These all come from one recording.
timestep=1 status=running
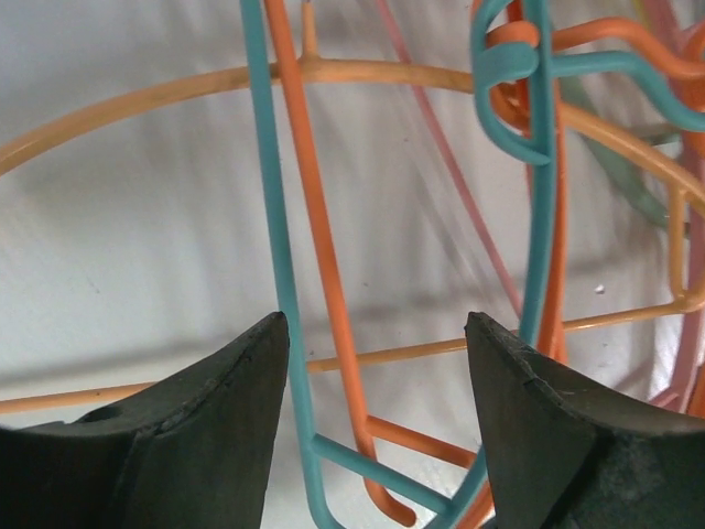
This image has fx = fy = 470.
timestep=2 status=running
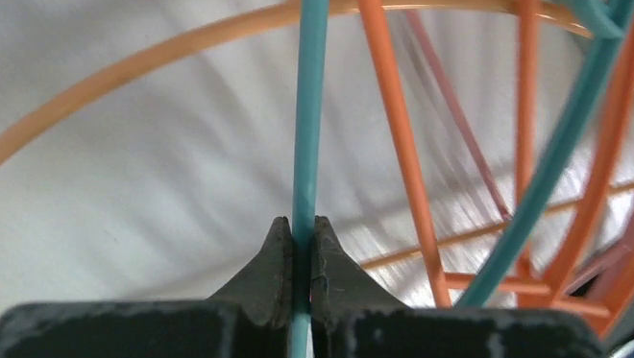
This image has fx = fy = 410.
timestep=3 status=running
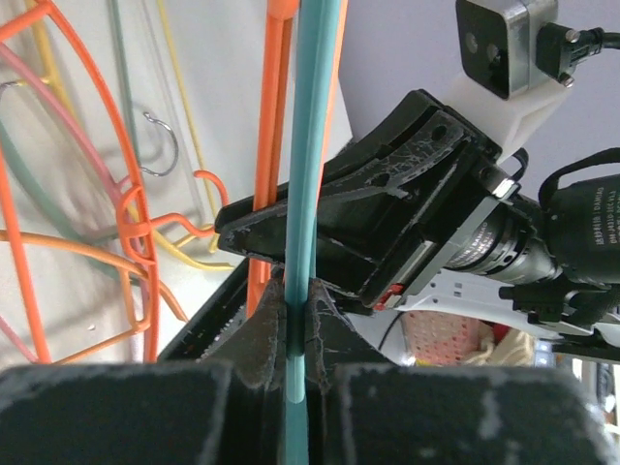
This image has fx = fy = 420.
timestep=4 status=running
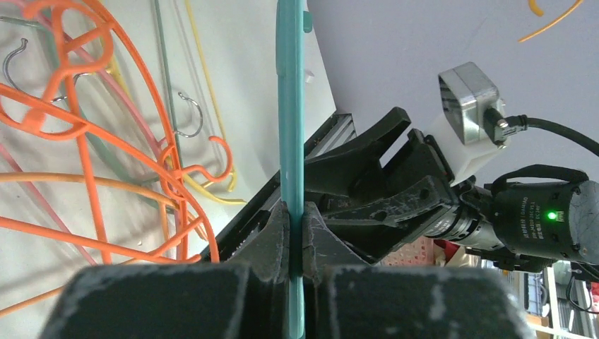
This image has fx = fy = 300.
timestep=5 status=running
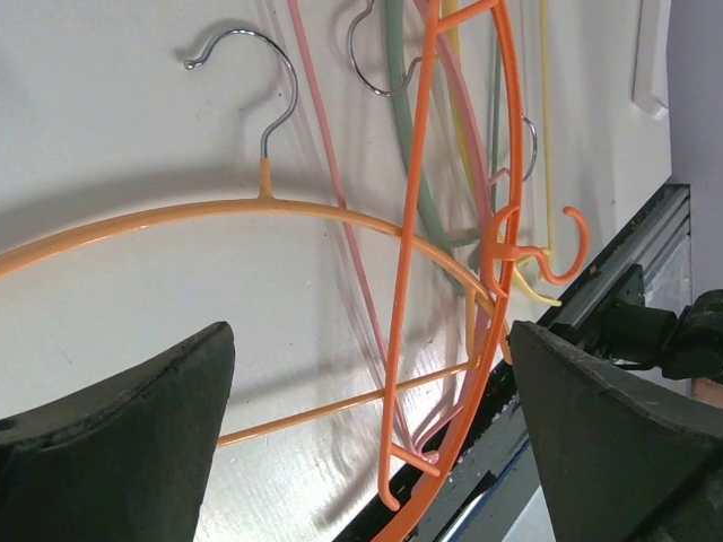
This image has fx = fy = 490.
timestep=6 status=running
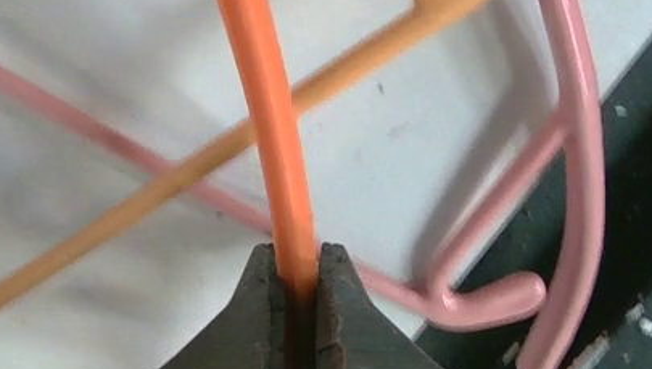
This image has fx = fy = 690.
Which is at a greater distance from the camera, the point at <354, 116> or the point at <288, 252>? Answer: the point at <354, 116>
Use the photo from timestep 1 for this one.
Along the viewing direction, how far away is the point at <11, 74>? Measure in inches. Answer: 7.0 in
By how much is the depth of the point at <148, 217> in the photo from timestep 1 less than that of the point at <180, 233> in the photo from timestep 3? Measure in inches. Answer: 8.5 in
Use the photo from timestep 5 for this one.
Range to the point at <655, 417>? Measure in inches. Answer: 2.9 in
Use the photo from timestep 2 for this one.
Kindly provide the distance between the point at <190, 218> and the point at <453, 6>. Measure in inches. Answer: 5.2 in
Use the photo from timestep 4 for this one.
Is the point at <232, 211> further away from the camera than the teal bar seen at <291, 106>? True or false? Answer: true
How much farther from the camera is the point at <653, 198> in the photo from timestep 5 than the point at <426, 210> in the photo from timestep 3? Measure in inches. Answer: 17.5 in
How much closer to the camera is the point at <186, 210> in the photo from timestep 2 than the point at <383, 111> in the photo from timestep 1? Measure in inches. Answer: 1.1 in
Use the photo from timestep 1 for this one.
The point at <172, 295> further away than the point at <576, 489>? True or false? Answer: true
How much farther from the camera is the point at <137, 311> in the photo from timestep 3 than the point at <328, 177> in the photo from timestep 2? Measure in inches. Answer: 7.2 in
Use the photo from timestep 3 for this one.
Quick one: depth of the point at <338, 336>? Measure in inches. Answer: 3.5 in
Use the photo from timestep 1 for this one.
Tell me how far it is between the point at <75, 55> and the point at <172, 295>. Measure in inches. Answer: 3.7 in
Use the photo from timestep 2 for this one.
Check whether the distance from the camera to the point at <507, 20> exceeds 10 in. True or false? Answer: false
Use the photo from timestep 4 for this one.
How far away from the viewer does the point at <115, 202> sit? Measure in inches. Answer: 12.8 in
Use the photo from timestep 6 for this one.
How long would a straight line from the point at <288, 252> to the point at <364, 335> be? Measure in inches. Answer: 1.1 in
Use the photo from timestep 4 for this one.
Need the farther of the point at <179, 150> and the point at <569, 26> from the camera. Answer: the point at <569, 26>
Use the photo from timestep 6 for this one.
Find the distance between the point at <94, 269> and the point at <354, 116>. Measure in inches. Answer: 2.7 in
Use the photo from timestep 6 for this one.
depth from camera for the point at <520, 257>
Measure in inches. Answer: 6.7 in
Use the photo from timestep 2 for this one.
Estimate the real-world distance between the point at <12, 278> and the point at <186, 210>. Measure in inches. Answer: 2.9 in
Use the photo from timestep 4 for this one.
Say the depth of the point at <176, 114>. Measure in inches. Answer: 15.0 in
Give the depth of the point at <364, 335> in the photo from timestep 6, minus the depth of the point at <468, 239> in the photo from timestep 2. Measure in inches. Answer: -4.9 in
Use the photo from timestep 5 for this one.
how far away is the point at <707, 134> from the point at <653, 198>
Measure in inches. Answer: 4.7 in
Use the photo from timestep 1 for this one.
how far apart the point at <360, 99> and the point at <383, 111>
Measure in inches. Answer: 0.4 in
